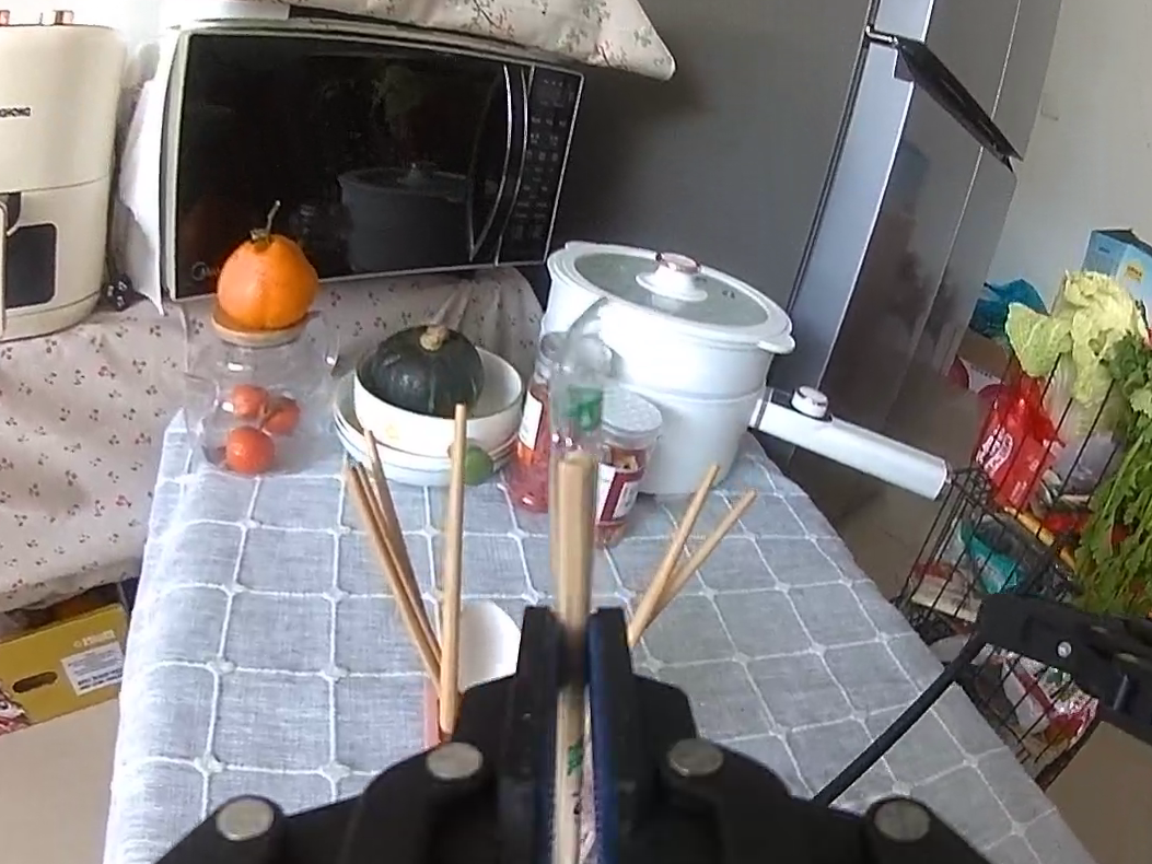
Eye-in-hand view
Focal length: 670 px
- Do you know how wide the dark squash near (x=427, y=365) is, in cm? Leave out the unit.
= 9.9
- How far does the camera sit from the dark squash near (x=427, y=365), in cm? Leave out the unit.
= 55.4
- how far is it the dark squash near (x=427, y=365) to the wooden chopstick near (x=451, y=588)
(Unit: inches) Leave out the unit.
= 12.9
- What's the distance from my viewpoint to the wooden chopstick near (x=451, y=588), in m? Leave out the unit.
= 0.262
